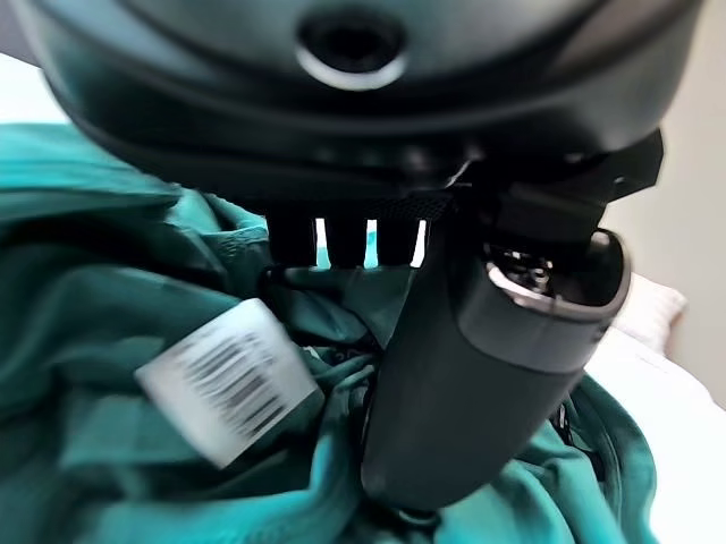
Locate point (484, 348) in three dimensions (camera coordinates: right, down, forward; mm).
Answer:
(19, 11, 62)

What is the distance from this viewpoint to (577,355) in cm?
6.2

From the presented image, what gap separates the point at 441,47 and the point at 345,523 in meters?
0.117

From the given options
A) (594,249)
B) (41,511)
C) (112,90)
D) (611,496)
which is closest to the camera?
(112,90)

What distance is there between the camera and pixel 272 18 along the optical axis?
0.040 meters

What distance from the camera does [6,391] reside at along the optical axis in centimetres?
9.3

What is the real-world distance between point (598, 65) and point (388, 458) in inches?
3.44

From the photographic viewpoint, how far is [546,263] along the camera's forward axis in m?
0.062

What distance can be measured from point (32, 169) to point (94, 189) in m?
0.015

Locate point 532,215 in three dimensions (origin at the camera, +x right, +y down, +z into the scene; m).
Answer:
(0.027, -0.012, 0.060)

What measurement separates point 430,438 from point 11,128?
13.2 centimetres

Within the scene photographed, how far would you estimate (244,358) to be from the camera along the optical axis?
95 millimetres

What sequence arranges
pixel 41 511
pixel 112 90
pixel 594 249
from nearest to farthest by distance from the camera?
pixel 112 90 → pixel 594 249 → pixel 41 511

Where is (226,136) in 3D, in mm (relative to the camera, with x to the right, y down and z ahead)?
(-24, -23, 53)

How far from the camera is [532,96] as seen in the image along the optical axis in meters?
0.045

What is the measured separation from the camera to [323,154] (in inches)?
2.19

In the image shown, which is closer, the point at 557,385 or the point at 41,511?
the point at 557,385

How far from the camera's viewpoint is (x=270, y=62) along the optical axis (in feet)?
0.143

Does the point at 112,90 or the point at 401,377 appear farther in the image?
the point at 401,377

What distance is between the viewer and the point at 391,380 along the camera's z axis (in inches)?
3.17

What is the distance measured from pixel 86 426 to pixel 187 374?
0.116 ft

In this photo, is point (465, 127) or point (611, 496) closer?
point (465, 127)
